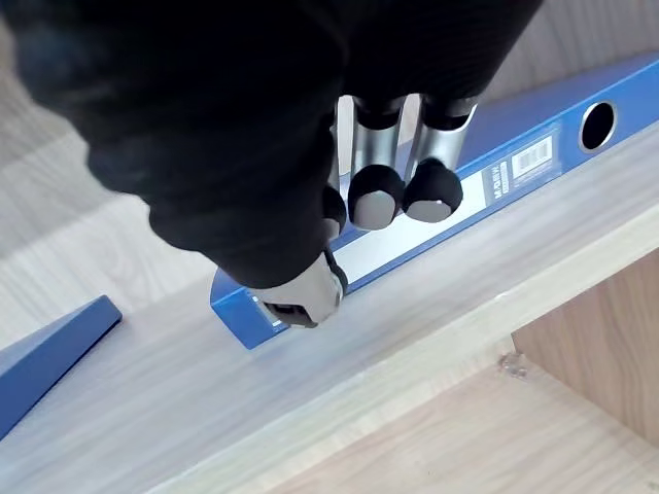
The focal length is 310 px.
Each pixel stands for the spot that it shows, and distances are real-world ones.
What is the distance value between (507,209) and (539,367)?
38.8 cm

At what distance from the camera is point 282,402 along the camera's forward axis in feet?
0.43

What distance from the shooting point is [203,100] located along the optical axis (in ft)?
0.13

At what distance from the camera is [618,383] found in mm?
342

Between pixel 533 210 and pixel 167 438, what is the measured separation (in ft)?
0.75

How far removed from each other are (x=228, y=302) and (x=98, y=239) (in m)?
0.30

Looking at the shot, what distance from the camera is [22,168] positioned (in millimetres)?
319

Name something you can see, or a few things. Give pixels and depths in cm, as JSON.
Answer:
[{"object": "wooden cabinet shelf", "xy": [309, 401], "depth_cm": 12.7}, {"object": "blue folder", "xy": [535, 148], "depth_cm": 18.6}]

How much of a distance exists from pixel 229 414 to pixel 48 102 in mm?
135

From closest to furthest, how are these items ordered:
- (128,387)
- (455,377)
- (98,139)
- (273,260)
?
1. (98,139)
2. (273,260)
3. (128,387)
4. (455,377)

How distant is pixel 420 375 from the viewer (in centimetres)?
13.8

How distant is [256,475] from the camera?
13.2 centimetres

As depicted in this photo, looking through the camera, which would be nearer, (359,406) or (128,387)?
(359,406)

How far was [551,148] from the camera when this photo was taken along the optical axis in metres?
0.19

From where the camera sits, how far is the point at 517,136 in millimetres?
179

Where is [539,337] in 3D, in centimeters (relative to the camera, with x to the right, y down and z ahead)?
(30.0, 10.7, 42.5)

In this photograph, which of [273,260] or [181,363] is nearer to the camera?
[273,260]

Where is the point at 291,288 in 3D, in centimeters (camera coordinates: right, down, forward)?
(-0.8, 0.8, 8.5)
